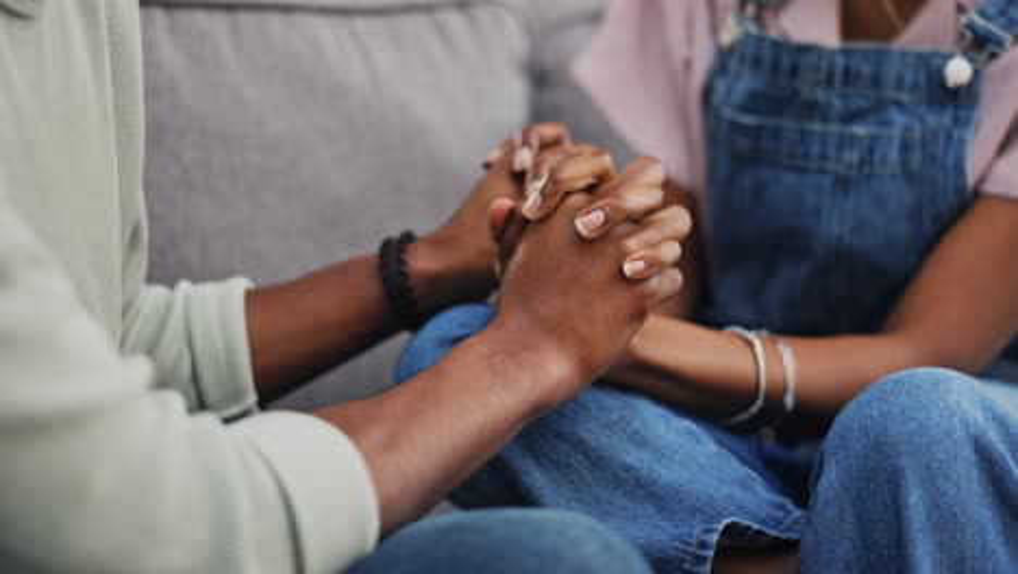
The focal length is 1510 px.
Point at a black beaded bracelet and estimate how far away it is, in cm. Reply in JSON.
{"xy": [399, 279], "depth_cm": 108.5}
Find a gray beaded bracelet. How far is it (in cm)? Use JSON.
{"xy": [760, 377], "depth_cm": 103.2}
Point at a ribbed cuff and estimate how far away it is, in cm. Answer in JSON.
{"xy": [222, 348], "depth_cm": 103.9}
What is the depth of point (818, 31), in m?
1.13
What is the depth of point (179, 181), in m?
1.16
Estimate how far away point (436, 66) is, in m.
1.31
